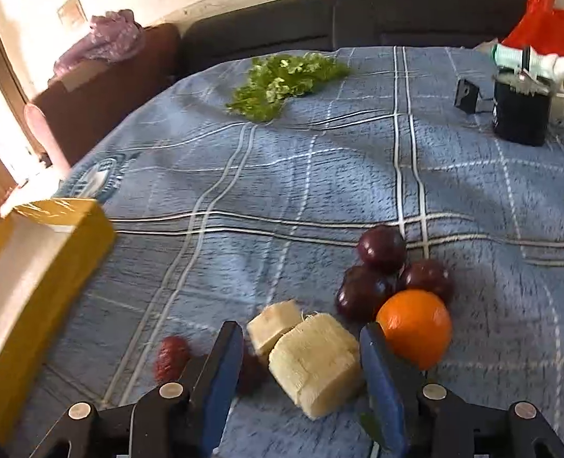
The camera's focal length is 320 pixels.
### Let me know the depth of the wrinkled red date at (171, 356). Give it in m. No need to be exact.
0.15 m

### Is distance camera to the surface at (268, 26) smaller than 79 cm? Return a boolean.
false

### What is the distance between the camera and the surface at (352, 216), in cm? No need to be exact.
20 cm

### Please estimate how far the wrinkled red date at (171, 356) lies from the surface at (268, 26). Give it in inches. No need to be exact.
58 in

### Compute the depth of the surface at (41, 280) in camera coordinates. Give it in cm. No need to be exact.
19 cm

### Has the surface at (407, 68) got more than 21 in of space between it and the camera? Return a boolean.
false

